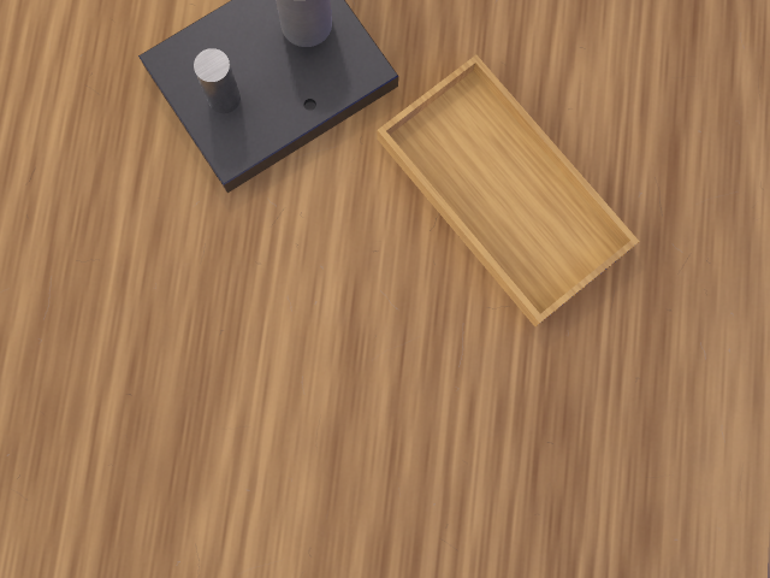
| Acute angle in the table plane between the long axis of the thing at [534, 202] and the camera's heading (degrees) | 43 |
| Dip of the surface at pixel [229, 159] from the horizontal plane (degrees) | 0 |
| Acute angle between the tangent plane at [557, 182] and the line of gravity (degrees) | 90 |
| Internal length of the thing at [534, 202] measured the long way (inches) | 4 |
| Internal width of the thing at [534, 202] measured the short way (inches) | 2 |
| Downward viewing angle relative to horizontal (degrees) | 79 |
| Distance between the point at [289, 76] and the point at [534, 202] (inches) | 4 |
